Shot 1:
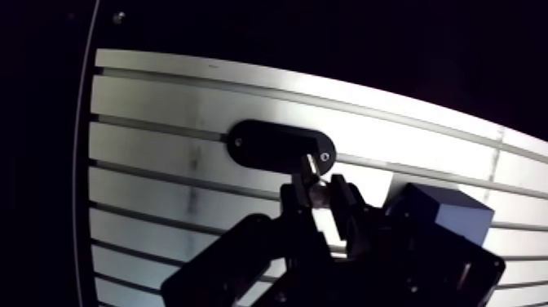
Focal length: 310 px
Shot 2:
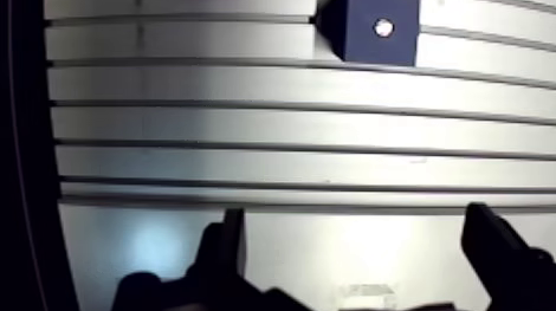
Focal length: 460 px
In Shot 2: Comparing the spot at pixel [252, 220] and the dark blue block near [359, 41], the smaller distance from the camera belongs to the dark blue block near [359, 41].
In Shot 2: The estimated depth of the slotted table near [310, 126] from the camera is 53cm.
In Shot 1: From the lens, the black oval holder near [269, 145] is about 29cm away.
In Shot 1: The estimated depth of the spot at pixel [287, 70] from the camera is 29cm.
